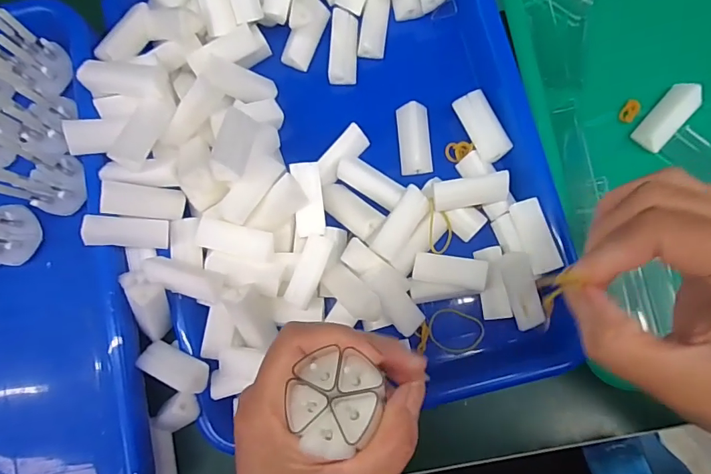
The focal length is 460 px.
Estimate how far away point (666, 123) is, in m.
0.291
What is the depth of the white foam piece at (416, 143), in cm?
30.5
